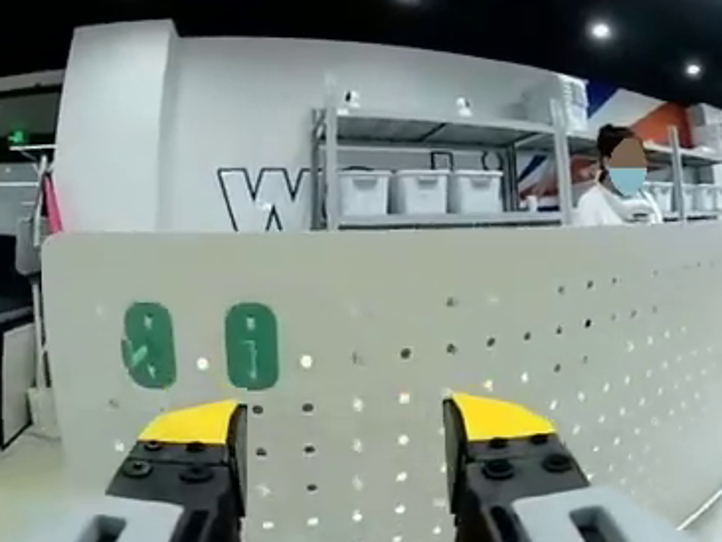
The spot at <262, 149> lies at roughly 253.8 cm from the camera.
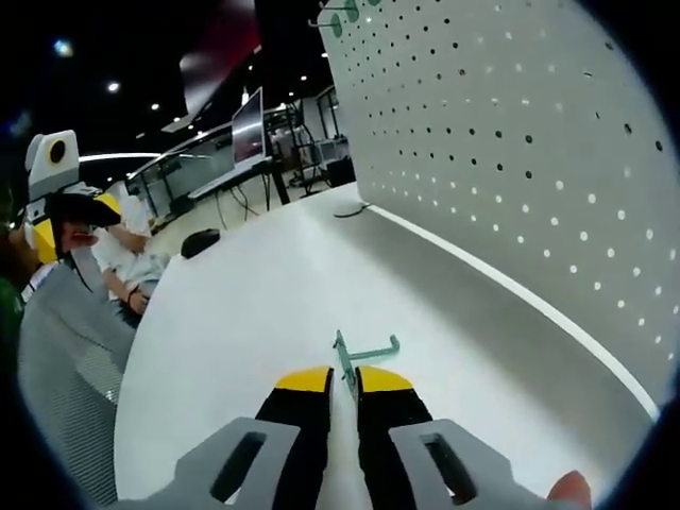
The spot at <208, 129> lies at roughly 447.1 cm from the camera.
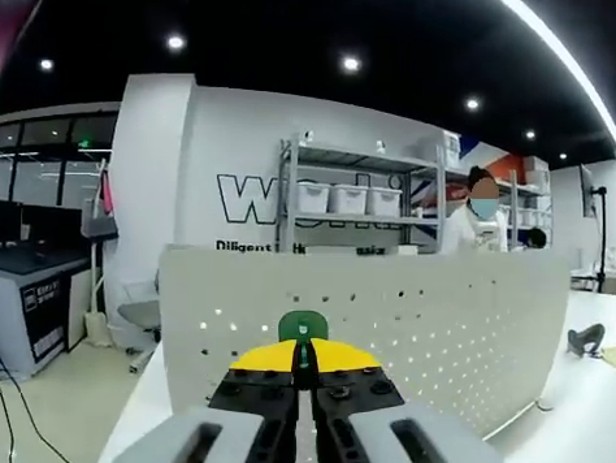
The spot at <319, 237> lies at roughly 277.1 cm from the camera.
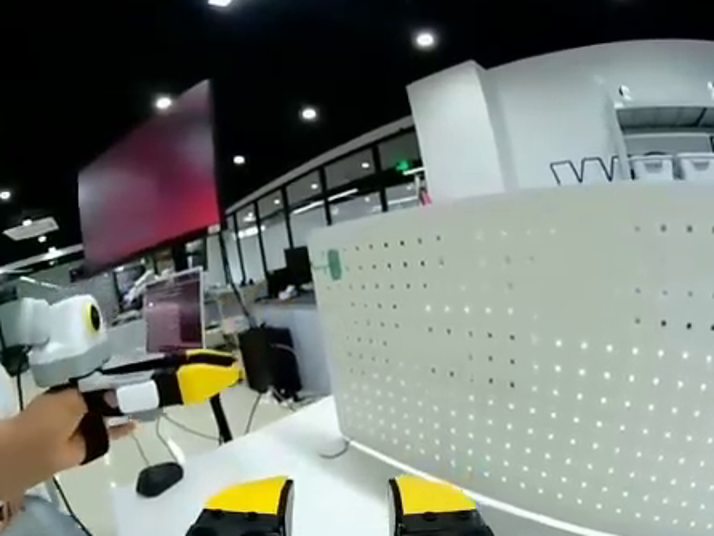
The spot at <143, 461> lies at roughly 179.1 cm from the camera.
